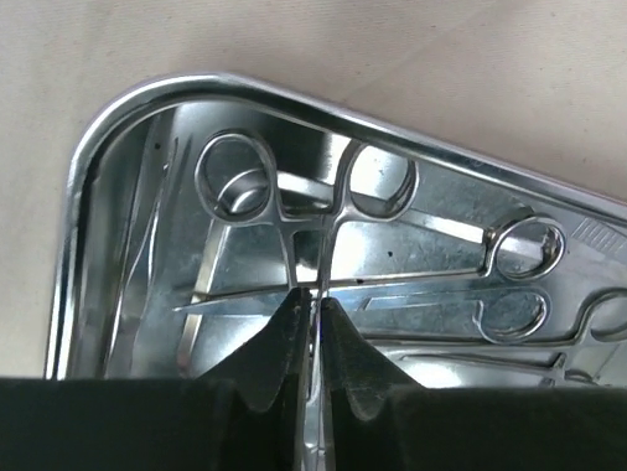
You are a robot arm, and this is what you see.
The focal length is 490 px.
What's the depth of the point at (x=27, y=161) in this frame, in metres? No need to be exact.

0.14 metres

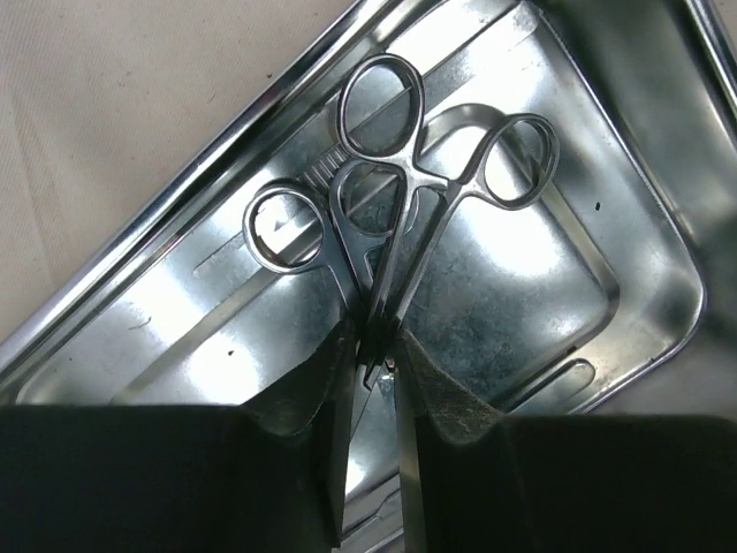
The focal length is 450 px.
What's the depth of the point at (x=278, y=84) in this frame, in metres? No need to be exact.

0.12 metres

